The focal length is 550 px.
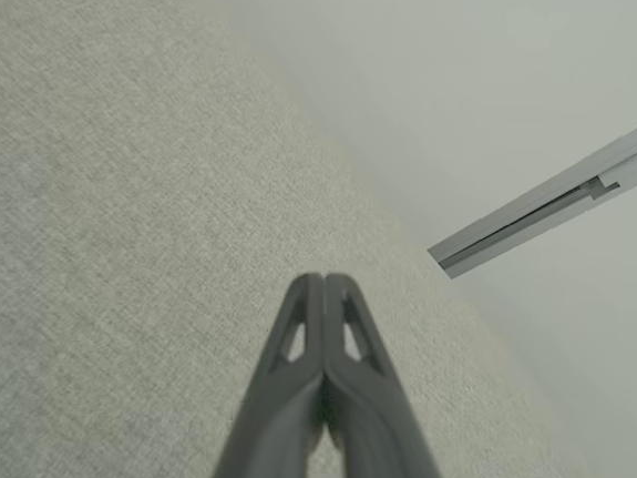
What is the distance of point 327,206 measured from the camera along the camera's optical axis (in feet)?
1.105

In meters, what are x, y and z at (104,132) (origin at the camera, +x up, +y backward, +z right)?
(0.044, -0.227, -0.087)

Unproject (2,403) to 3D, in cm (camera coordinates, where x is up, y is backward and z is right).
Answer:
(-4.4, -14.6, -8.5)

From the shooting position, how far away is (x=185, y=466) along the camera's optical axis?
6.86 inches

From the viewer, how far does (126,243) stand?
0.204 m

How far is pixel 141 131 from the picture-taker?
0.801ft

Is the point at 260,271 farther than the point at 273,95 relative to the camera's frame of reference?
No

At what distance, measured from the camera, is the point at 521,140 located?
67.8 cm

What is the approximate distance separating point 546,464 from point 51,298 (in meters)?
0.351

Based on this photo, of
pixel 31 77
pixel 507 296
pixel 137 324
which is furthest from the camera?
pixel 507 296

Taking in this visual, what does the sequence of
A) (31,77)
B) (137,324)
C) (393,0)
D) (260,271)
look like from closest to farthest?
(137,324), (31,77), (260,271), (393,0)

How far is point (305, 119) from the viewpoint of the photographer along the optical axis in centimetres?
38.9

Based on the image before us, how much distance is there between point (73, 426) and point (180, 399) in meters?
0.037

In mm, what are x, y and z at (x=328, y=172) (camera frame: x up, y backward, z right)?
(45, -367, 7)

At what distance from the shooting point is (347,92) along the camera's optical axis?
0.701 meters

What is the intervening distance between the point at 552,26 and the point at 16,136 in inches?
23.45

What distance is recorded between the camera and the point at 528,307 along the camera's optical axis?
79.9cm

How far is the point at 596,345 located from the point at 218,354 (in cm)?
76.1

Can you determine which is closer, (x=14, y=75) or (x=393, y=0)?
(x=14, y=75)

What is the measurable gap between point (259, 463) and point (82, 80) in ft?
0.708

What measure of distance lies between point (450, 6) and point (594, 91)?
198 mm

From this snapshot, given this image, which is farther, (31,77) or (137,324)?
(31,77)

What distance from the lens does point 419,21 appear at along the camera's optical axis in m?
0.640
